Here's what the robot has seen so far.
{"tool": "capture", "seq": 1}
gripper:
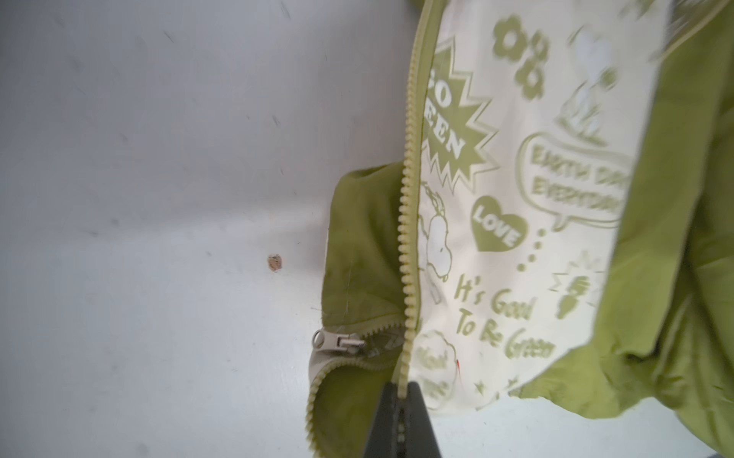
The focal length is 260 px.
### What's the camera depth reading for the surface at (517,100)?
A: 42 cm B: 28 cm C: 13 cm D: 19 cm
C

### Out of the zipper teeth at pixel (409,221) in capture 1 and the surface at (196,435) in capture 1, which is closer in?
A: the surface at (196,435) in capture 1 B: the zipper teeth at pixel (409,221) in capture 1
B

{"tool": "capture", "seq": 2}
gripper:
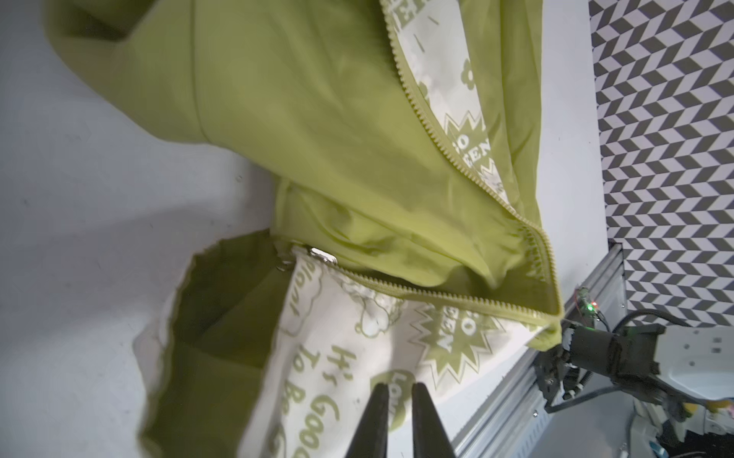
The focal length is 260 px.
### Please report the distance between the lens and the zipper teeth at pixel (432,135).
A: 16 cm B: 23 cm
A

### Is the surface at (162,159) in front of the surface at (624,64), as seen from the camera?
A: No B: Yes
B

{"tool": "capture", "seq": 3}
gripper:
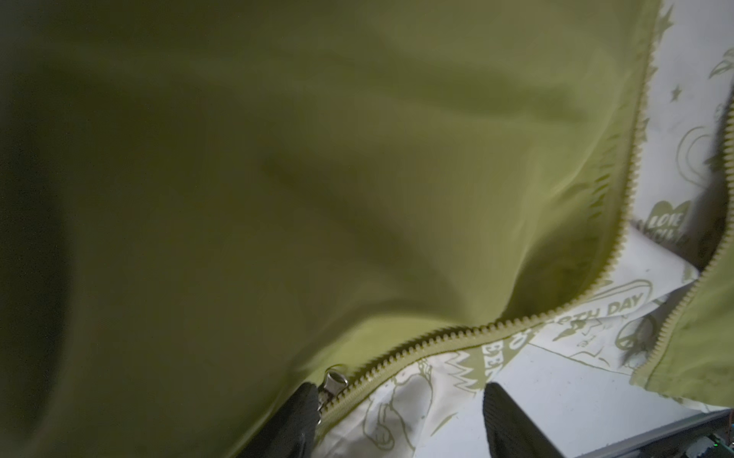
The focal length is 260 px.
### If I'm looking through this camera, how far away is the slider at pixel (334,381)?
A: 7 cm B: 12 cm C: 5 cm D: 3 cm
B

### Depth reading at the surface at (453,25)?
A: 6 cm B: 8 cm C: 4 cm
B

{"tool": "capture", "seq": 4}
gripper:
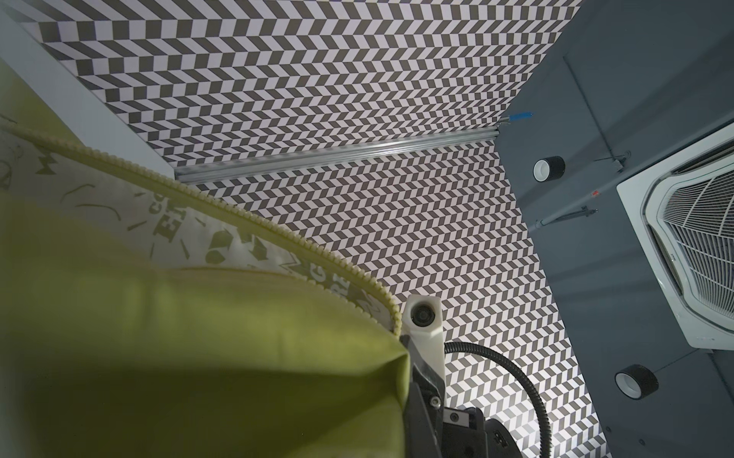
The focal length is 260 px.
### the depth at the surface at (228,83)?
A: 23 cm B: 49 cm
B

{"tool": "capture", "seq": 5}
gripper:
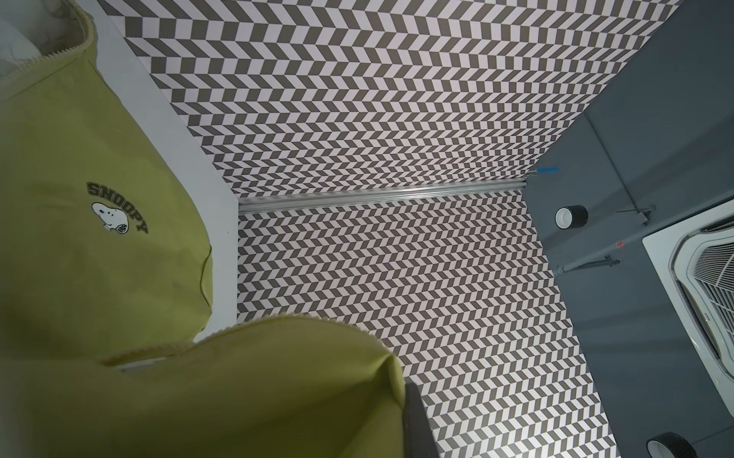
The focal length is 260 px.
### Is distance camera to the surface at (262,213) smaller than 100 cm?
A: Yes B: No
A

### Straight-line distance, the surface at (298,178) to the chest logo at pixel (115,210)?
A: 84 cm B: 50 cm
B

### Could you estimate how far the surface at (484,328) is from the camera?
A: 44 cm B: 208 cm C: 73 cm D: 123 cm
C

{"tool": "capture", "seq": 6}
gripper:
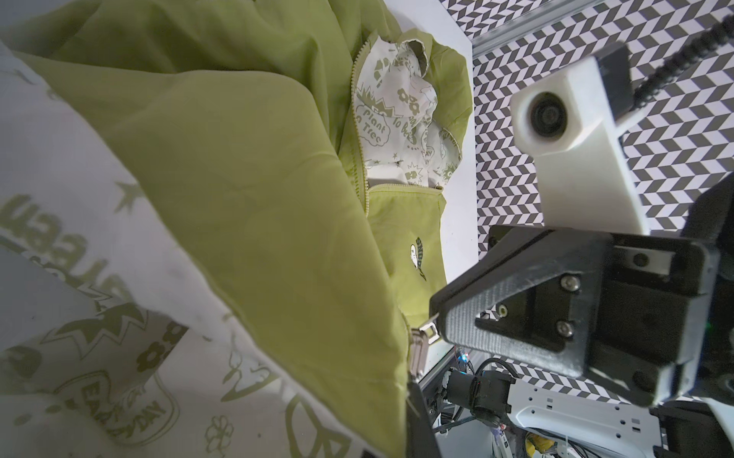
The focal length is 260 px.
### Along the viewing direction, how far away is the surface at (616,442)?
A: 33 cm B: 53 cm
A

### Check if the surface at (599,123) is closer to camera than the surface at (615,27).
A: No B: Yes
B

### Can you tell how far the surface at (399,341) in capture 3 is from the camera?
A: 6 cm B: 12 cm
B

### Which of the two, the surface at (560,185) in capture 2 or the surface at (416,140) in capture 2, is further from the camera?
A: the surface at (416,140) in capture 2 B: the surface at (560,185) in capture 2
B

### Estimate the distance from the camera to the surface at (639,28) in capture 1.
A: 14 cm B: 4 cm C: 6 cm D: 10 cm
A

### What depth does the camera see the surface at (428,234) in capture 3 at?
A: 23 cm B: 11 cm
B

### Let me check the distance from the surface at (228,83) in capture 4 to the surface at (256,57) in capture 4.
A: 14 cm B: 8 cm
B

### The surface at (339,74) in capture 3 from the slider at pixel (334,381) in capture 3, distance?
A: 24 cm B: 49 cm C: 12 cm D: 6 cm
C

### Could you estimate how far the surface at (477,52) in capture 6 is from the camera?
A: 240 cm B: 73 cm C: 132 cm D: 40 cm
B

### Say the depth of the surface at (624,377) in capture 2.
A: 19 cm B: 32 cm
B

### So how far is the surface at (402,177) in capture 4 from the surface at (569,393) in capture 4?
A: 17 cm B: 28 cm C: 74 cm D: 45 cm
C

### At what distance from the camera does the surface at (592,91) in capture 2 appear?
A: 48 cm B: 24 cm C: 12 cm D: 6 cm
A

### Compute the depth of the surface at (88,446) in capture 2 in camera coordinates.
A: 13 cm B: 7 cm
A

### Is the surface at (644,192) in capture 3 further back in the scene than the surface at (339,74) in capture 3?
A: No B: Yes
B

